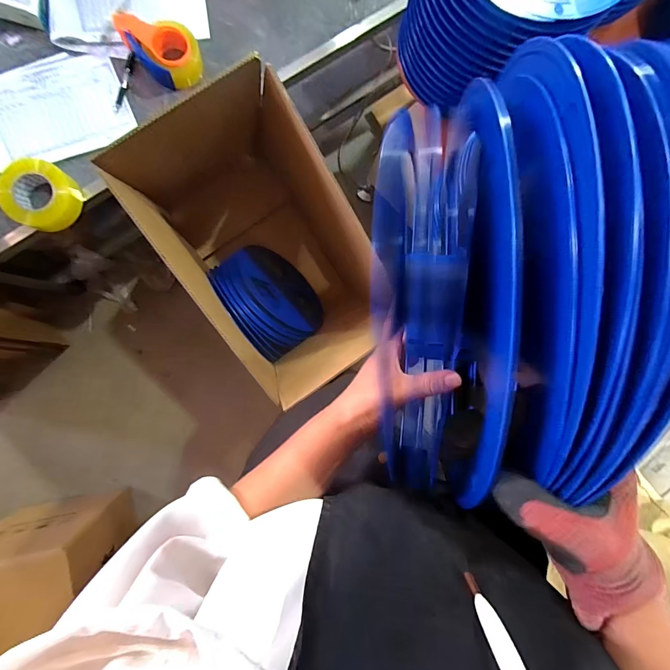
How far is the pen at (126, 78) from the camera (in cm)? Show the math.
Edge pixels: (132, 51), (116, 112)
Real size across the line of sight ≈ 13.9 cm
Size in pixels = √((132 - 116)² + (112 - 51)²) = 63 px
Focal length ≈ 350 px
Distance from the camera = focal length · real size / size in pixels = 350 · 13.9 / 63 = 77.2 cm
